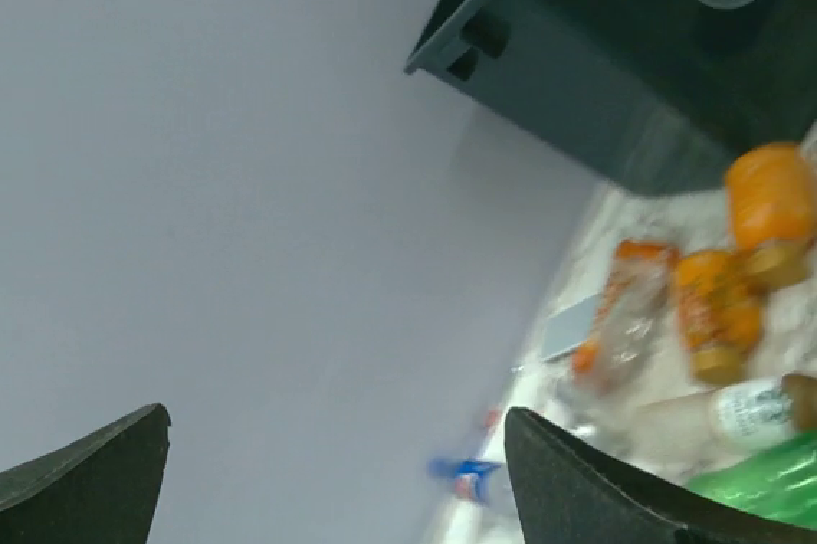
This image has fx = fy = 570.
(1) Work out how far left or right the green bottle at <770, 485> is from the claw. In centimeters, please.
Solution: 27.1 centimeters right
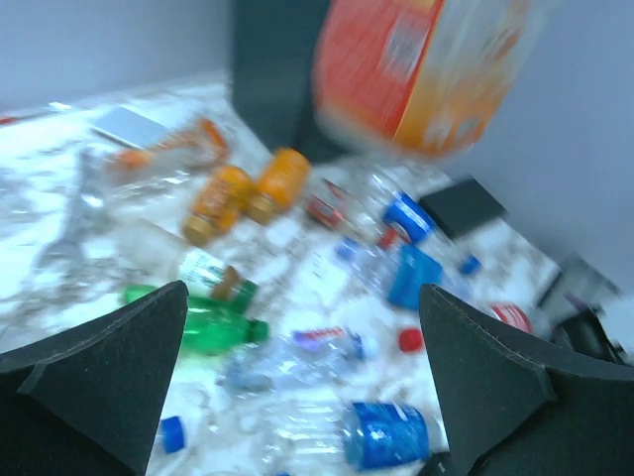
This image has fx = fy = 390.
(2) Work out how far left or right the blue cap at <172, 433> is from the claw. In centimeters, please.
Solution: 12.4 centimeters left
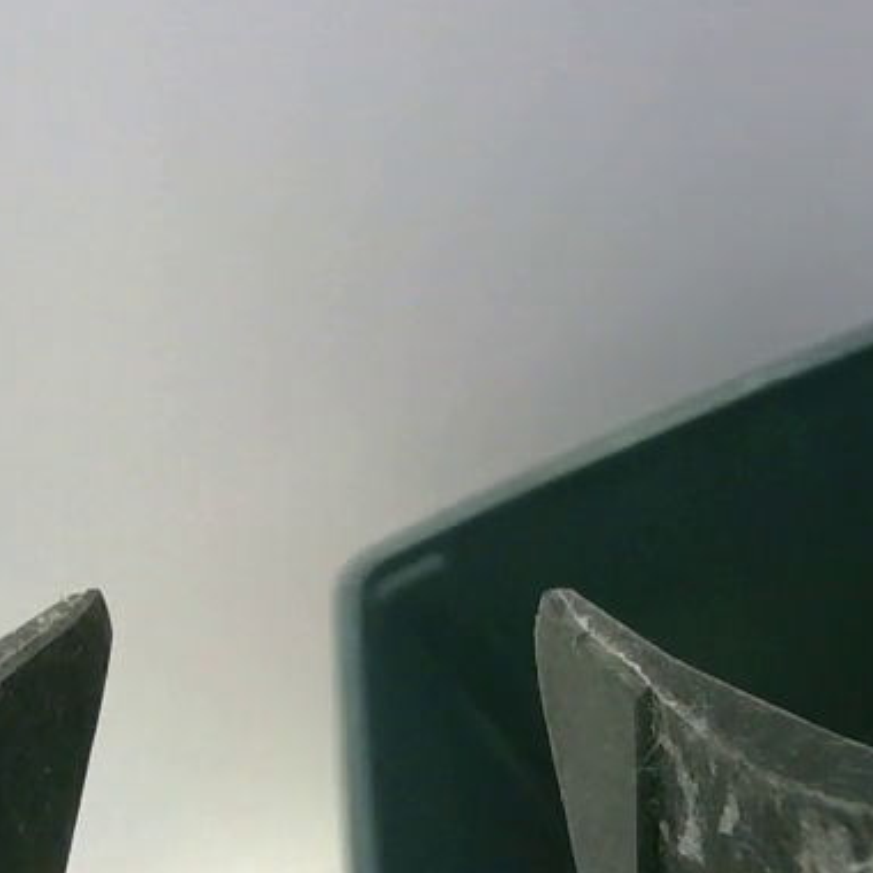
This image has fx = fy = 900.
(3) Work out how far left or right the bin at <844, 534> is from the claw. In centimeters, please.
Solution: 22.9 centimeters right
